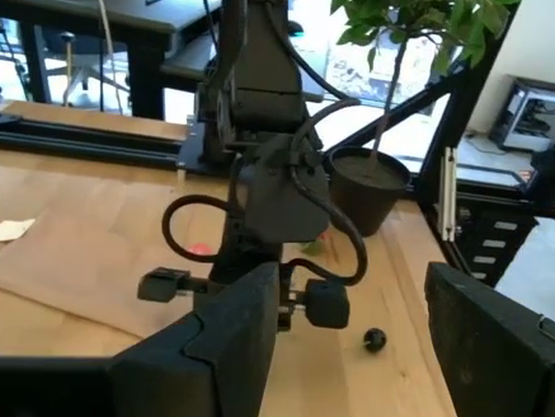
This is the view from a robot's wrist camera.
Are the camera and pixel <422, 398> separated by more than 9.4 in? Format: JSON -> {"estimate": true}
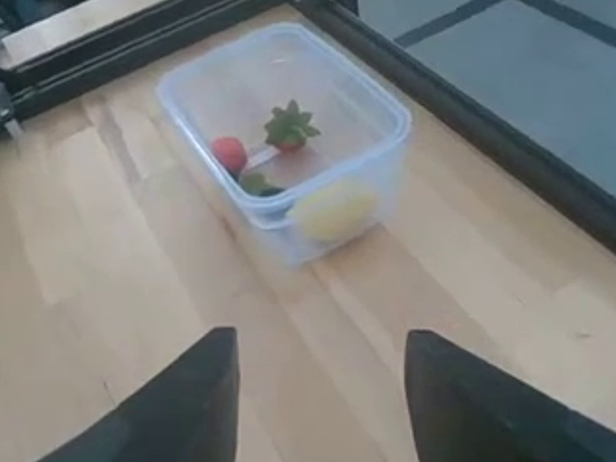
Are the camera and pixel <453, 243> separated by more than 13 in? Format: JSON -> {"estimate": true}
